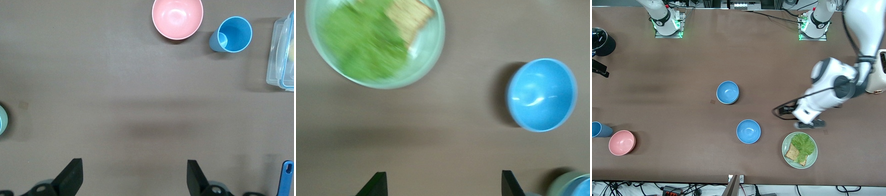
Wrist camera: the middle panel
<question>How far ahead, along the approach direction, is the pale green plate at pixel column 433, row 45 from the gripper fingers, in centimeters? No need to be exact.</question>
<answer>19 cm</answer>
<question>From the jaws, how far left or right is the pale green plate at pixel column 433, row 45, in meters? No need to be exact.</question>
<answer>Left by 0.03 m</answer>
